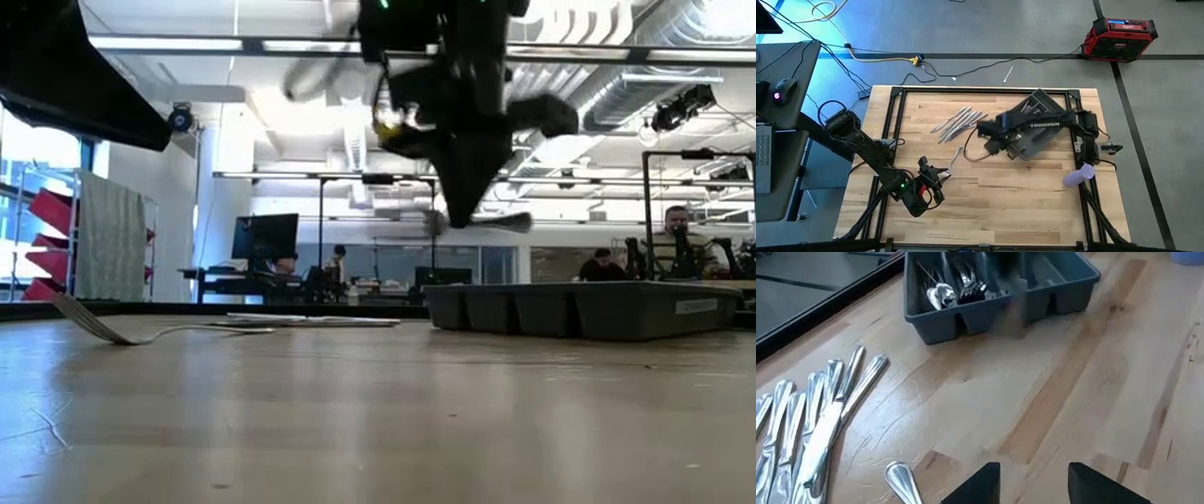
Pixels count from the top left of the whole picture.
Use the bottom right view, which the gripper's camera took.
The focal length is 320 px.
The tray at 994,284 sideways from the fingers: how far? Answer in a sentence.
The arm's lateral step to align the jaws with the tray at 994,284 is 1 inch to the left.
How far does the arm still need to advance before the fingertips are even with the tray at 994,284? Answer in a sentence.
In the pointing direction, the distance still to close between the jaws and the tray at 994,284 is 16 inches.
